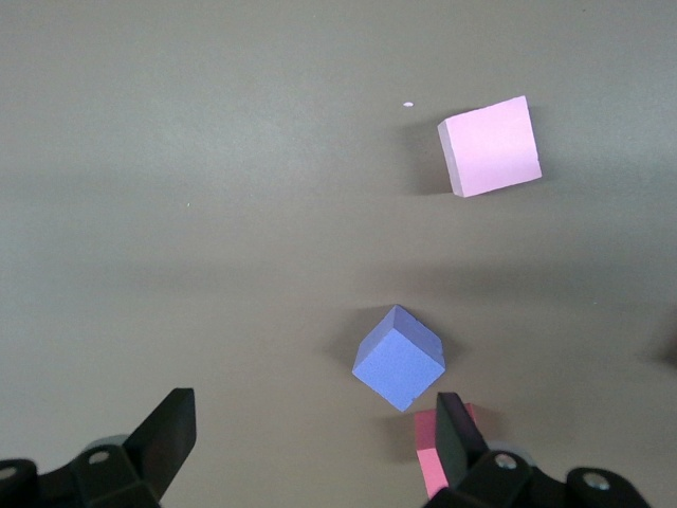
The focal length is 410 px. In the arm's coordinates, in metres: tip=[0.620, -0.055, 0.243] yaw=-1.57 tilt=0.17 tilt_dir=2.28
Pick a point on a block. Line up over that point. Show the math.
Block: at (488, 142)
Spot straight below the gripper: (364, 271)
Offset right in the picture ≈ 0.099 m
Offset up in the picture ≈ 0.116 m
Picture right, in the arm's axes = (cos(yaw), sin(yaw)) = (cos(-1.57), sin(-1.57)) = (0.001, -1.000)
Picture up, in the arm's axes = (-sin(yaw), cos(yaw)) = (1.000, 0.001)
Move = offset right × picture right + offset up × picture up = 0.099 × (0.001, -1.000) + 0.116 × (1.000, 0.001) = (0.116, -0.099) m
Target = tip + move = (0.620, -0.055) + (0.116, -0.099) = (0.736, -0.154) m
Distance to move = √(0.116² + (-0.099)²) = 0.153 m
Lined up before moving (within 0.02 m)? 0.153 ≥ 0.02, so no
